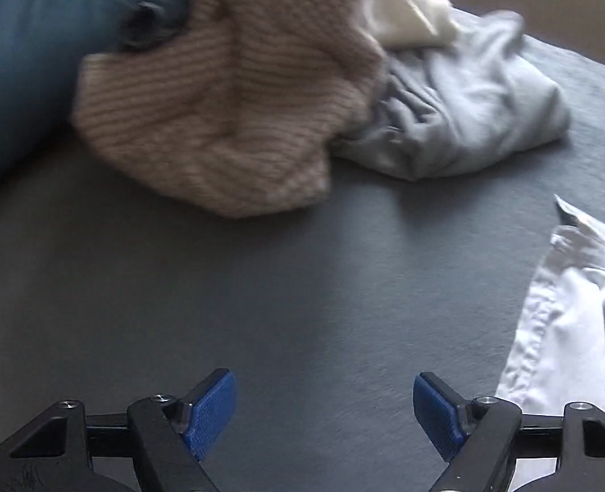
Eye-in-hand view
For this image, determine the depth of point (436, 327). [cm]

Around 30.5 cm.

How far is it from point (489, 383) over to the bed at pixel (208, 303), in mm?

Approximately 225 mm.

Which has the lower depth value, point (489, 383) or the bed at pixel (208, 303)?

Pretty sure it's point (489, 383).

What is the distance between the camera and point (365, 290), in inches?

Approximately 13.0 in.

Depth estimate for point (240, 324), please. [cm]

Close to 32.0 cm.

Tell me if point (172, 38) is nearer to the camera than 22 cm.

nope

